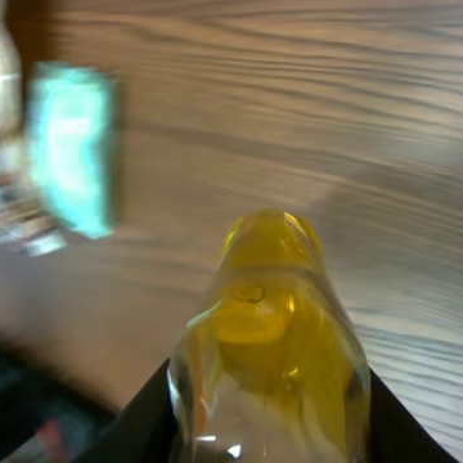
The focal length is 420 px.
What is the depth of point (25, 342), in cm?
48.4
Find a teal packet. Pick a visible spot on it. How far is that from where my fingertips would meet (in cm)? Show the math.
Where the fingertips would meet: at (278, 382), depth ≈ 9.5 cm
Teal packet: at (73, 90), depth ≈ 31.2 cm
Forward = object depth − fingertip depth = 31.2 − 9.5 = 21.7 cm
Right of the fingertips ≈ -15.5 cm
Down from the fingertips ≈ -13.9 cm
Total distance = √(forward² + right² + down²) = √(21.7² + (-15.5)² + (-13.9)²) = 30.1 cm
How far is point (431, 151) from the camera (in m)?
0.23
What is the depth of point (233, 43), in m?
0.27
